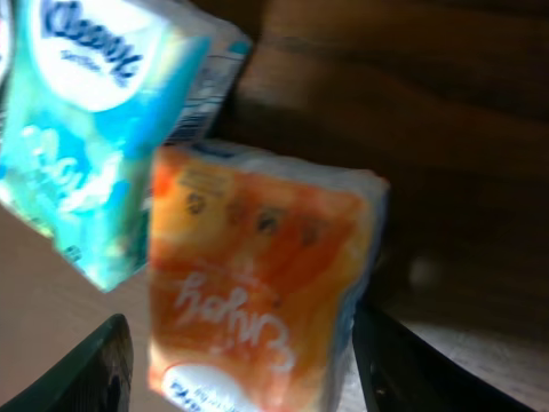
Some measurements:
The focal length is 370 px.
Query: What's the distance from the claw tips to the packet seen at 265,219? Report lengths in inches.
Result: about 1.5 in
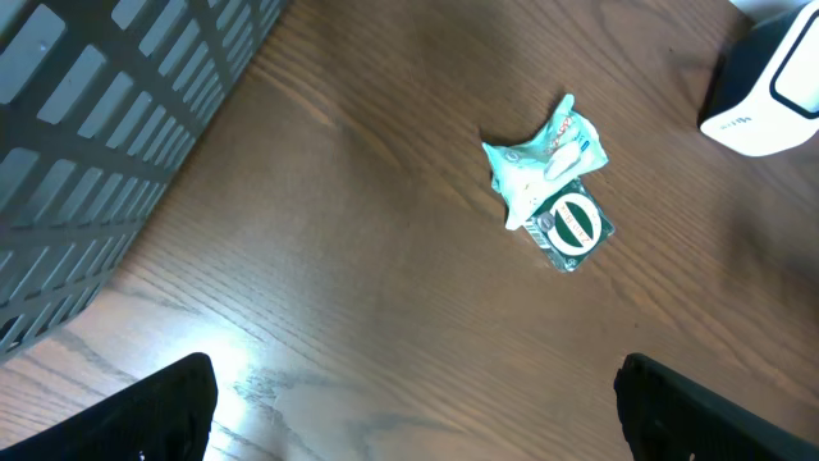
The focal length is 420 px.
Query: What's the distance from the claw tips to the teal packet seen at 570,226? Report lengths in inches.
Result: about 12.5 in
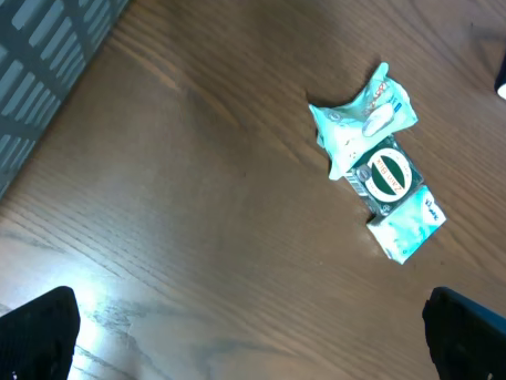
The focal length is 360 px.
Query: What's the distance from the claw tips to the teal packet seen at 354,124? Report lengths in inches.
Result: about 11.4 in
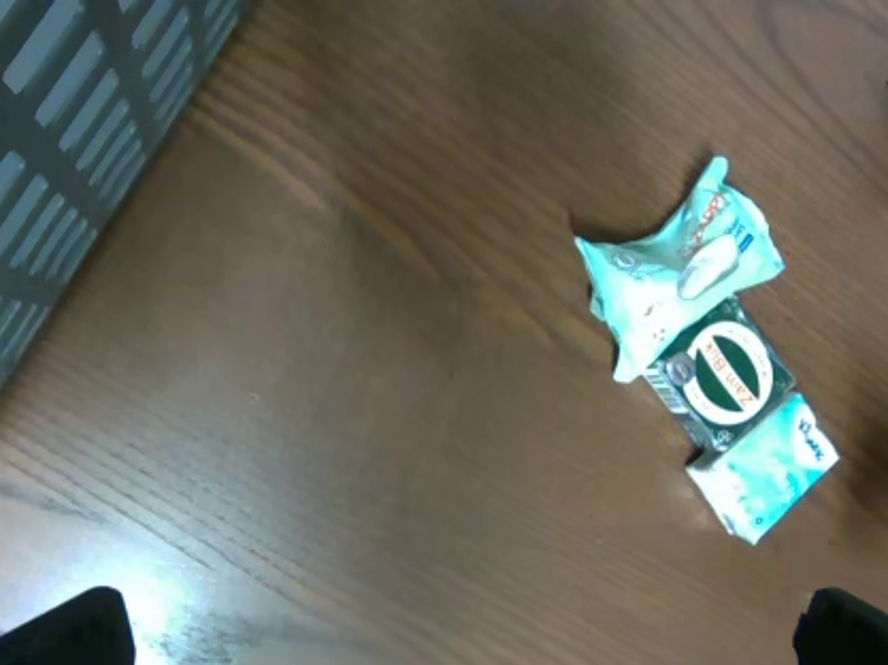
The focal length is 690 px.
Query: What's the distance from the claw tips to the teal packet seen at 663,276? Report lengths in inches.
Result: about 11.4 in
